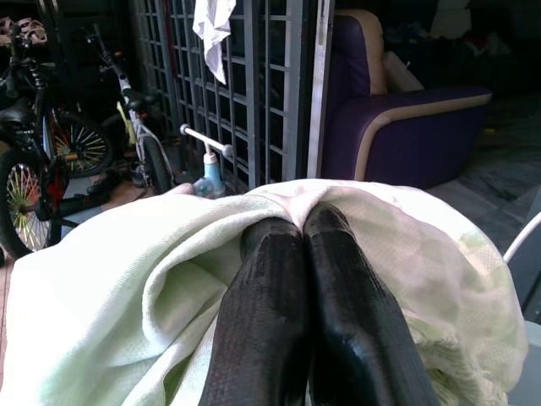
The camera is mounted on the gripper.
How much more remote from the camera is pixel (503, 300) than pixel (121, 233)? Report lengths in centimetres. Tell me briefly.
2.4 centimeters farther.
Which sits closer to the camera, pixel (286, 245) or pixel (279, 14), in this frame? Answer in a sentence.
Pixel (286, 245) is in front.
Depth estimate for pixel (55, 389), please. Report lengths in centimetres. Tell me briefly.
Somewhere near 7.6 centimeters.
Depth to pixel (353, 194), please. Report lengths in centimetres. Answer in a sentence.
It's about 10.8 centimeters away.
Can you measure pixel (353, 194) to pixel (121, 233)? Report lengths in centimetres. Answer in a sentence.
It's about 6.9 centimeters.
